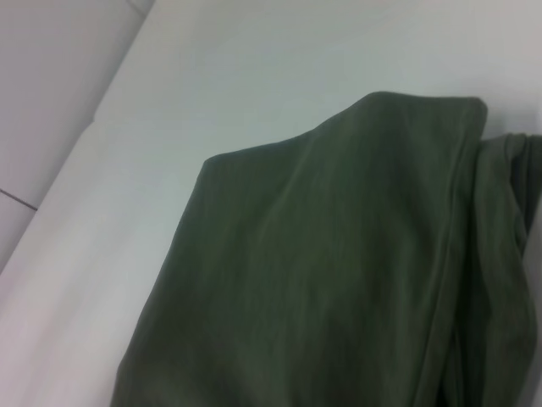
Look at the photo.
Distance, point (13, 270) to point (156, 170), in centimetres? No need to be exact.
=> Approximately 31 centimetres.
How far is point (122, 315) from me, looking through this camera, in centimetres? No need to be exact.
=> Roughly 45 centimetres.
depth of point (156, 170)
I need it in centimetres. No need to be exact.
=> That's 57 centimetres.
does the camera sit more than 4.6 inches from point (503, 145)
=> yes
